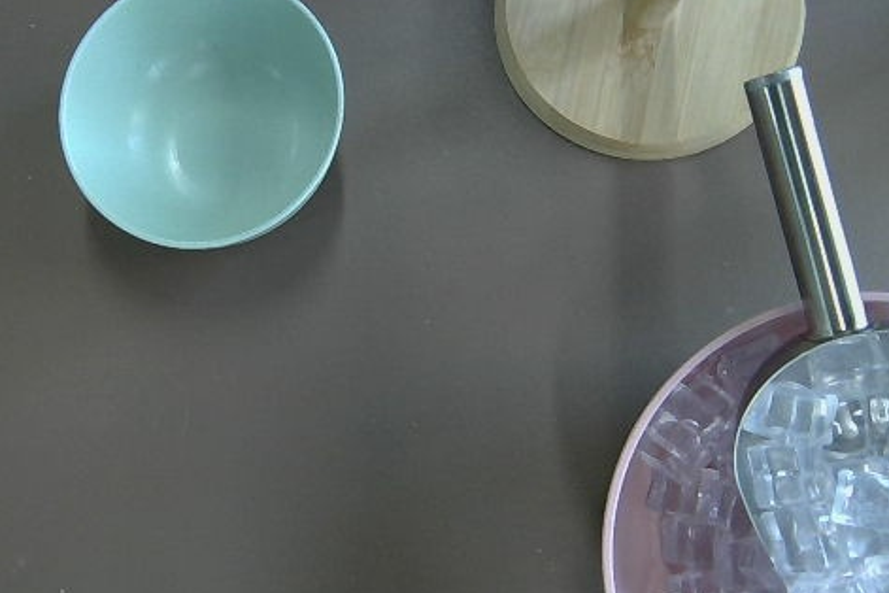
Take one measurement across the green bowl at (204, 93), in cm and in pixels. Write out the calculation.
Actual span ~ 13.4 cm
Opposite edges: (61, 109), (342, 109)
Apparent span = 342 - 61 = 281 px
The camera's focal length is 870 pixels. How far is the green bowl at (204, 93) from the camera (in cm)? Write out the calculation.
Depth = focal length * actual span / apparent span = 870 * 13.4 / 281 = 41.5 cm
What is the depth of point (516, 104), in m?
0.45
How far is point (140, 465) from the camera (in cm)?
44.0
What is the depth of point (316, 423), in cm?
43.4
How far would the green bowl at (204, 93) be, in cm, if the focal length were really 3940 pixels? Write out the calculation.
Depth = focal length * actual span / apparent span = 3940 * 13.4 / 281 = 187.9 cm
